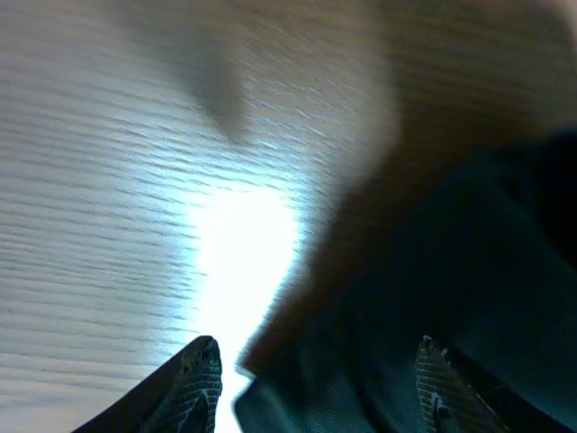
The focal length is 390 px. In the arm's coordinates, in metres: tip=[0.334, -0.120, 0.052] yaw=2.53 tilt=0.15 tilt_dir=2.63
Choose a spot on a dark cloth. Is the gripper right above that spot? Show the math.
Dark cloth: pixel (531, 270)
Going straight down, the gripper lands at: (294, 234)
Offset right in the image: about 0.079 m
Offset up in the image: about -0.001 m
Image right, in the arm's axes = (cos(yaw), sin(yaw)) = (cos(2.53), sin(2.53)) = (-0.819, 0.574)
Image up, in the arm's axes = (-sin(yaw), cos(yaw)) = (-0.574, -0.819)
Move = offset right * image right + offset up * image up = 0.079 * (-0.819, 0.574) + (-0.001) * (-0.574, -0.819) = (-0.064, 0.046) m
Target = tip + move = (0.334, -0.120) + (-0.064, 0.046) = (0.270, -0.074) m
Distance to move = sqrt((-0.064)^2 + 0.046^2) = 0.079 m
Lined up (within 0.02 m)? 0.079 >= 0.02, so no
